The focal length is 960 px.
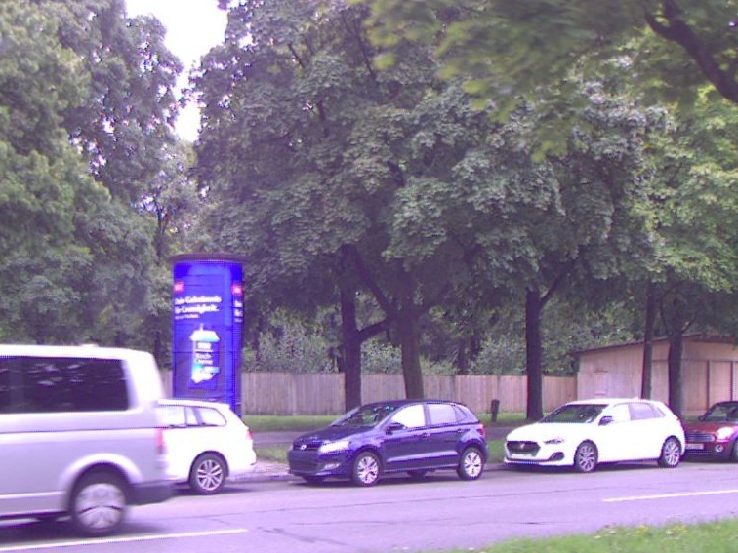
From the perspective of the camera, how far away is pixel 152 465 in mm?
9944

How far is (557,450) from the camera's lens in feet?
64.5

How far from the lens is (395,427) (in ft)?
55.0

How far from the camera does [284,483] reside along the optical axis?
15142mm

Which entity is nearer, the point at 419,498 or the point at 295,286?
the point at 419,498

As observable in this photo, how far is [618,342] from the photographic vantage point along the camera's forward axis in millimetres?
50362

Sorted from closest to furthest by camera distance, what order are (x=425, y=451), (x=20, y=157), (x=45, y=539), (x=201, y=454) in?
(x=45, y=539)
(x=201, y=454)
(x=425, y=451)
(x=20, y=157)

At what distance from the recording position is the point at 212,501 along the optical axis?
12256 millimetres

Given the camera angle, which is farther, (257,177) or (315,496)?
(257,177)

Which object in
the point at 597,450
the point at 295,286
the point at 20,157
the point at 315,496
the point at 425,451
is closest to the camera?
the point at 315,496

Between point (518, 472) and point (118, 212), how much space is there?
26.6m

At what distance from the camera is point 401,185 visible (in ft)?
61.7

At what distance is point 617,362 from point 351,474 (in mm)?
36569

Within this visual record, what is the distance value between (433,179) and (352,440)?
17.0 feet

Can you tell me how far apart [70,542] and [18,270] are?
28.7 meters

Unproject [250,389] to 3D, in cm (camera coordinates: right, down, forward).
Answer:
(-501, 456, 3982)

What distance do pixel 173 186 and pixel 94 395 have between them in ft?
159

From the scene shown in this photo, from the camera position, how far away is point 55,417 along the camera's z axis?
9.33 meters

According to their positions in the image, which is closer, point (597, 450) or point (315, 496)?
point (315, 496)

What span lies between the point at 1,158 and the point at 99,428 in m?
10.1

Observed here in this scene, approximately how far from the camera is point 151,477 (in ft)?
32.7

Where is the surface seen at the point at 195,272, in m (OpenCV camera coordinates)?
(-3.35, -0.07, 18.30)

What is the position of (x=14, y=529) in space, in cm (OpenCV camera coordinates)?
(-366, 249, 937)
